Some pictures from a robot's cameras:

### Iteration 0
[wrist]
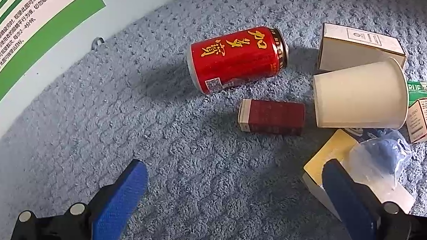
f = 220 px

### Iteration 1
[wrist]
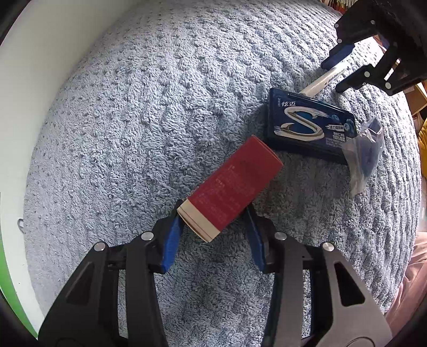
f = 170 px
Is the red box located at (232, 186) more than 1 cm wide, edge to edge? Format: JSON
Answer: {"estimate": true}
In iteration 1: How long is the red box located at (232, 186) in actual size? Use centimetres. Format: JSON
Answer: {"estimate_cm": 6.8}
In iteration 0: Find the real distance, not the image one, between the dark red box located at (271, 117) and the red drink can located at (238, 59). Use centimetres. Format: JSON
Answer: {"estimate_cm": 7.2}
